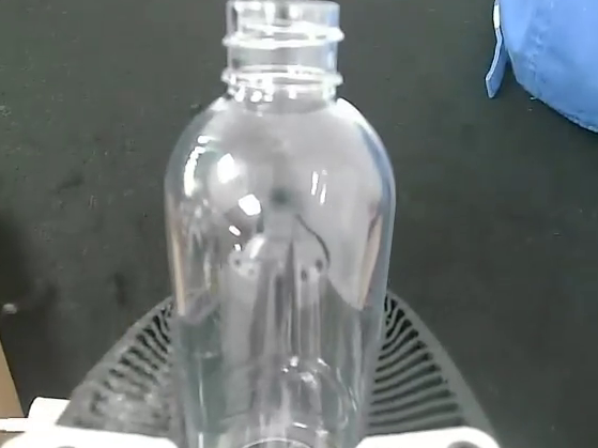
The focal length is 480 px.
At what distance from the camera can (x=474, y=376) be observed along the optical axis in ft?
0.752

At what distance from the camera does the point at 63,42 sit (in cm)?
35.1

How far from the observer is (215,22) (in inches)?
13.33

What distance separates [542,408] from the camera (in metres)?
0.220

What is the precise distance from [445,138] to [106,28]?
0.829 feet

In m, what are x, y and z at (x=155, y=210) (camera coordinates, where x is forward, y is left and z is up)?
(0.286, 0.085, 0.008)

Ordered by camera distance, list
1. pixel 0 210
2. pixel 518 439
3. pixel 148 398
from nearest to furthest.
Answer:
pixel 148 398, pixel 518 439, pixel 0 210

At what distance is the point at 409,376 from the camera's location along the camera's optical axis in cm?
11.4

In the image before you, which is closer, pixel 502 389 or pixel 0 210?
pixel 502 389

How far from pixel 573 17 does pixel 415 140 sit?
95 millimetres

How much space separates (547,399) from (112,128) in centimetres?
28.8

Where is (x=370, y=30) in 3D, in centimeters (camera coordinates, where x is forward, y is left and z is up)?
(31.6, -4.7, 12.6)

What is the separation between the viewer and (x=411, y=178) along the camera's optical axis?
0.887 feet

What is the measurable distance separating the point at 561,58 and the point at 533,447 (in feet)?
0.612

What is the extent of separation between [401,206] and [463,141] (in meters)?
0.053

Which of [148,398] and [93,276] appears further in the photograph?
[93,276]

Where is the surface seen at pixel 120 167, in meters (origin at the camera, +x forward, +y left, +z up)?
(0.302, 0.111, 0.035)

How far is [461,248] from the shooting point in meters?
0.252

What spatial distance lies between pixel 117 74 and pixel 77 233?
0.384ft

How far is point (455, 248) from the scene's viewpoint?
253 millimetres

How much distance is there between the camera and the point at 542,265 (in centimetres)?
24.3

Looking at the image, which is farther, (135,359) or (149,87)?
(149,87)

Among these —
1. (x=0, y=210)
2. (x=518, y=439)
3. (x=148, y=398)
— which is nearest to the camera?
(x=148, y=398)
